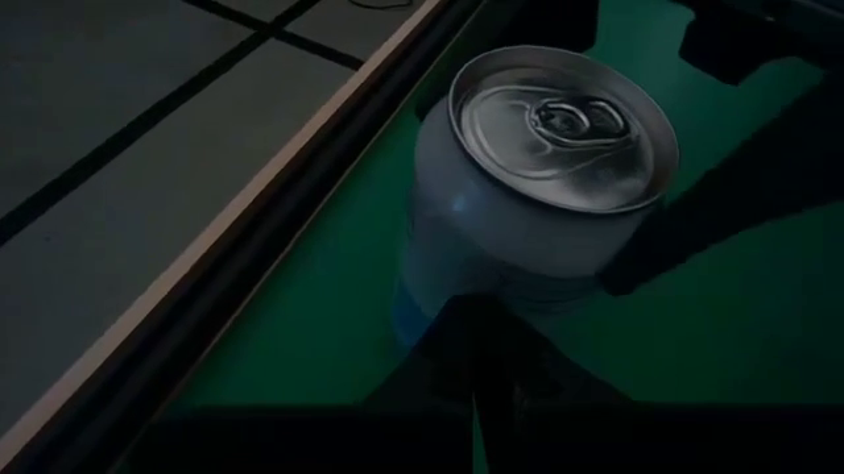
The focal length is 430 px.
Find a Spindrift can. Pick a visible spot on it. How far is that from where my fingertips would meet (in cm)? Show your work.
Where the fingertips would meet: pixel (465, 316), depth ≈ 11.0 cm
Spindrift can: pixel (549, 156), depth ≈ 9.2 cm
Ahead = object depth - fingertip depth = 9.2 - 11.0 = -1.8 cm
Right of the fingertips ≈ 1.7 cm
Down from the fingertips ≈ -3.8 cm
Total distance = √(ahead² + right² + down²) = √((-1.8)² + 1.7² + (-3.8)²) = 4.5 cm
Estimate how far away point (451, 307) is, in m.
0.095
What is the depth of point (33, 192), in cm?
117.7
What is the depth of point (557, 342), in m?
0.202
